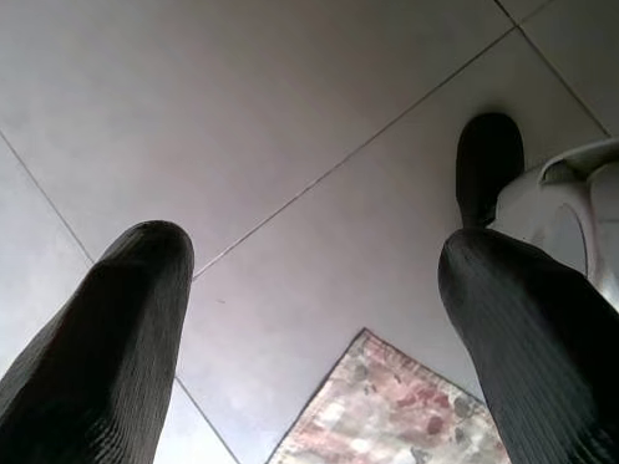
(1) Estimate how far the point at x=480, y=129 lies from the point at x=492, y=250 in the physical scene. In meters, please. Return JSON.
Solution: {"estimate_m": 0.549}
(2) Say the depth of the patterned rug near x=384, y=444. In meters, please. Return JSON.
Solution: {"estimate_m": 0.660}
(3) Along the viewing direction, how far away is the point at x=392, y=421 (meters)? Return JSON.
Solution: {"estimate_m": 0.656}
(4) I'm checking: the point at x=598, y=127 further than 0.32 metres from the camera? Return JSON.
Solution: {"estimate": true}
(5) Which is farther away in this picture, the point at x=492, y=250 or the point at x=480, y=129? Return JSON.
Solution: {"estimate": "point at x=480, y=129"}
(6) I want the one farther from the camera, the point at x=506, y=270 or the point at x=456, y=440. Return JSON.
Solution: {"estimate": "point at x=456, y=440"}
